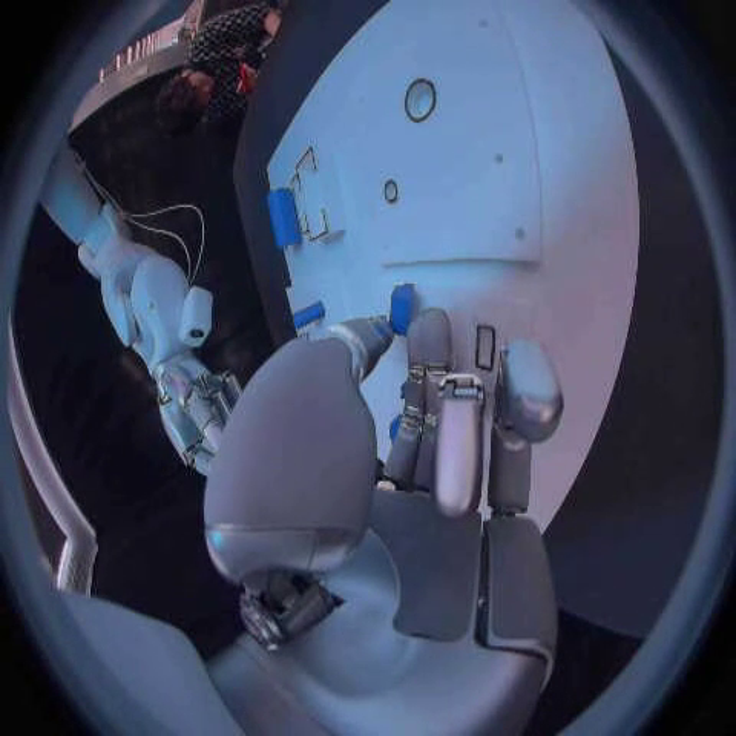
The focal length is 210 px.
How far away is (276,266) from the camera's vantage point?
1.047 feet

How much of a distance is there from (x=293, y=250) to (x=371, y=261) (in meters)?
0.156

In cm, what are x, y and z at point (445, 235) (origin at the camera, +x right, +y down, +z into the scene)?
(4.1, -5.9, 10.2)

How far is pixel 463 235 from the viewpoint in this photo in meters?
0.094

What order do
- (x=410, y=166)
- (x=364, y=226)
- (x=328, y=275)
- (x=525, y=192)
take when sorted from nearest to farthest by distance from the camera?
(x=525, y=192)
(x=410, y=166)
(x=364, y=226)
(x=328, y=275)

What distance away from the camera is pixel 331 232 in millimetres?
164

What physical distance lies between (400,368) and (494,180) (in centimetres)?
13.3

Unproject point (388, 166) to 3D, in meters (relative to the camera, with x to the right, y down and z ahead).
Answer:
(0.011, -0.105, 0.111)

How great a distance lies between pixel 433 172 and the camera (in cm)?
9.3

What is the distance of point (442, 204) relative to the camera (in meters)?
0.097

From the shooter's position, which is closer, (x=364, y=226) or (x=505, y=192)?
(x=505, y=192)

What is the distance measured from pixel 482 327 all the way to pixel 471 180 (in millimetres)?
65

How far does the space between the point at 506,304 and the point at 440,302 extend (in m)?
0.041

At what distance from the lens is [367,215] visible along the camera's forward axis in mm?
140

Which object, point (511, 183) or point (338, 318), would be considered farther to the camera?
point (338, 318)

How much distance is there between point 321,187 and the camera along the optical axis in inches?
5.85

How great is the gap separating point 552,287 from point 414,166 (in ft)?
0.304

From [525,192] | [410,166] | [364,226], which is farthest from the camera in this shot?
[364,226]

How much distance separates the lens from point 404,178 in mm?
107

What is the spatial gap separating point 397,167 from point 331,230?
0.076 meters

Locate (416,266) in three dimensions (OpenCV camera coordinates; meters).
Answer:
(0.029, -0.054, 0.128)

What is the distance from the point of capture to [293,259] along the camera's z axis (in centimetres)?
25.7

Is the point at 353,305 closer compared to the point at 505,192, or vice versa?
the point at 505,192
